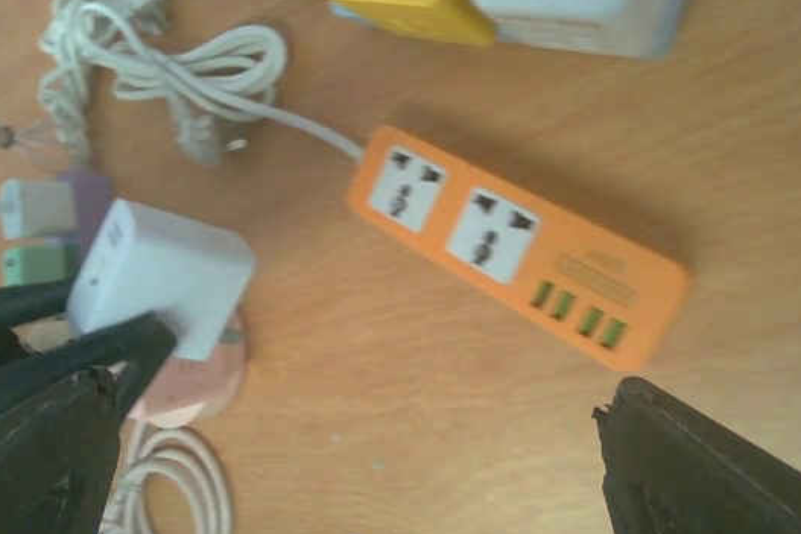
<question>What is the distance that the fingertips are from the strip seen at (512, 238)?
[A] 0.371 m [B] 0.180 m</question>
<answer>[B] 0.180 m</answer>
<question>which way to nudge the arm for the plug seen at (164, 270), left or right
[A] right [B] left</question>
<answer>[B] left</answer>
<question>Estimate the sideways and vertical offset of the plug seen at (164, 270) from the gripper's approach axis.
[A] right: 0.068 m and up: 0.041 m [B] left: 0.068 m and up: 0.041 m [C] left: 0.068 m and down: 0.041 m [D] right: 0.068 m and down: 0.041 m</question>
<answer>[C] left: 0.068 m and down: 0.041 m</answer>
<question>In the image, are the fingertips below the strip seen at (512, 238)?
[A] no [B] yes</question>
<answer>[B] yes</answer>
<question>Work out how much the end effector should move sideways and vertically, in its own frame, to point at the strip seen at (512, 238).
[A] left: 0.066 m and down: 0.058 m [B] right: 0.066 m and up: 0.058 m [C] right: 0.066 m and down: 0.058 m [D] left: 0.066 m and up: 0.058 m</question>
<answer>[C] right: 0.066 m and down: 0.058 m</answer>
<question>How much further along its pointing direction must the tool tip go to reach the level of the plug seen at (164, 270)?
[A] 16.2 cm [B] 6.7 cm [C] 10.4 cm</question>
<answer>[C] 10.4 cm</answer>
